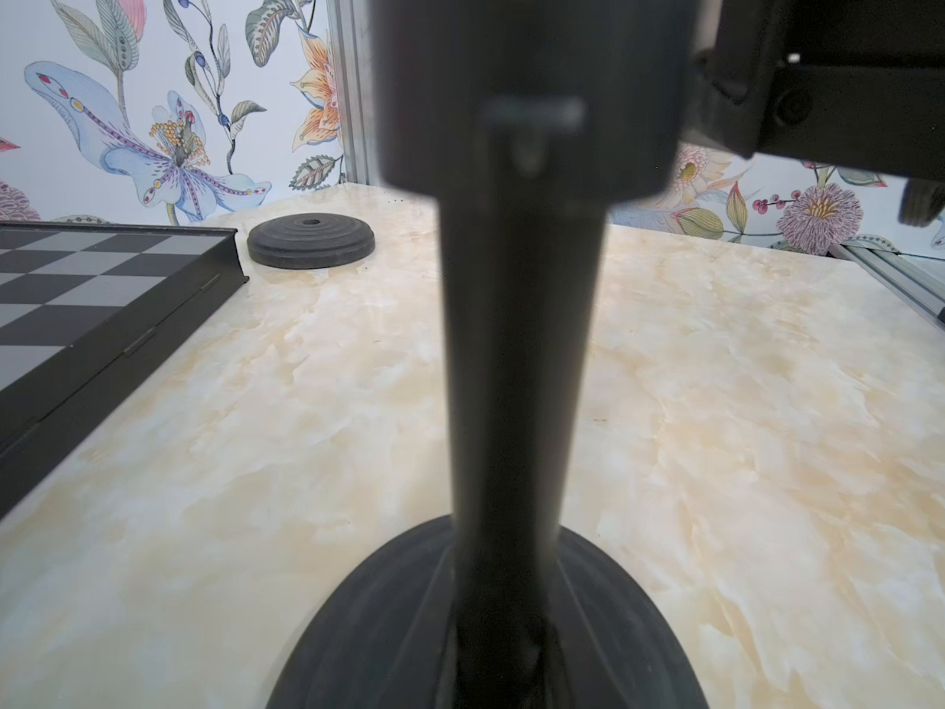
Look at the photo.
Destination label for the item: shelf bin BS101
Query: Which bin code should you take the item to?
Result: BS101
Query: lateral delta fingertips to the disc at pixel (x=310, y=240)
A rough figure will do.
Result: left 168 mm
Query: What's the remaining forward stroke to the disc at pixel (x=310, y=240)? A rough figure will do.
Result: 291 mm
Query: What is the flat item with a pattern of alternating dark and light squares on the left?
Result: A checkered game board
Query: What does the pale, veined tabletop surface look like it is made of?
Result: Marble or a marble-look material
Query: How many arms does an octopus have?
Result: Eight
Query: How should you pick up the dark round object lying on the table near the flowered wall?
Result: Grip it firmly by opposite sides of its rim and lift it straight up.
